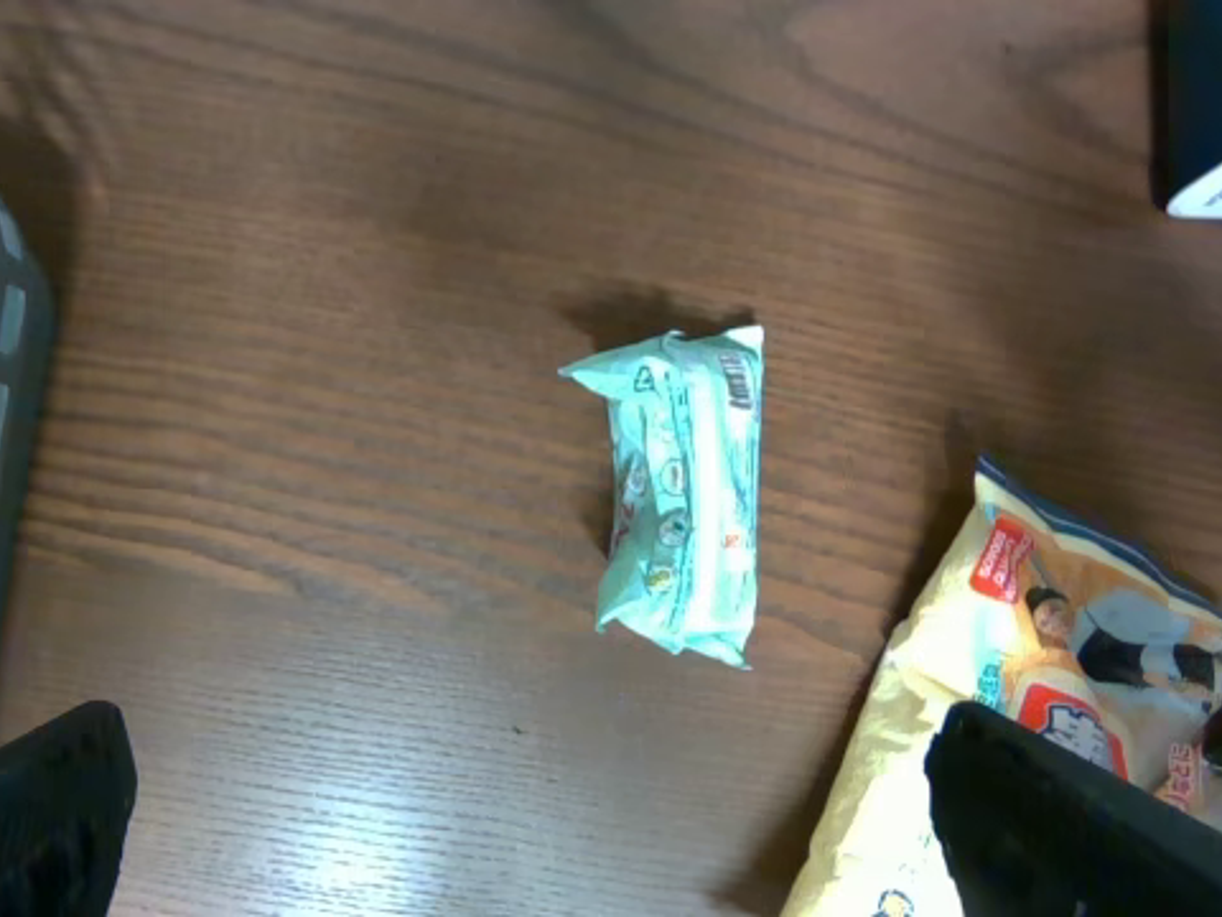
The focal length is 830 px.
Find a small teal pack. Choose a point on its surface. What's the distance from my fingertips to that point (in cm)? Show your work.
Where the fingertips would meet: pixel (515, 752), depth ~ 9.5 cm
Small teal pack: pixel (678, 383), depth ~ 28.1 cm
Ahead = object depth - fingertip depth = 28.1 - 9.5 = 18.6 cm
Right of the fingertips ~ 5.3 cm
Down from the fingertips ~ -6.0 cm
Straight-line distance = sqrt(ahead**2 + right**2 + down**2) = sqrt(18.6**2 + 5.3**2 + (-6.0)**2) = 20.2 cm
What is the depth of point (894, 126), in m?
0.336
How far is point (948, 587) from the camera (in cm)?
29.8
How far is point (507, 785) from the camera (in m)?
0.312
